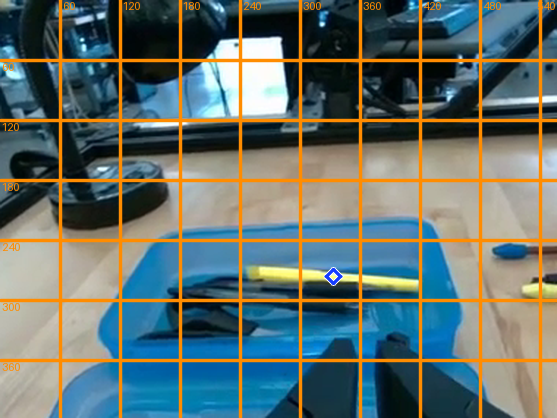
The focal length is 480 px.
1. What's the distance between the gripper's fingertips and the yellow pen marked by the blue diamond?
About 24.2 centimetres straight-line.
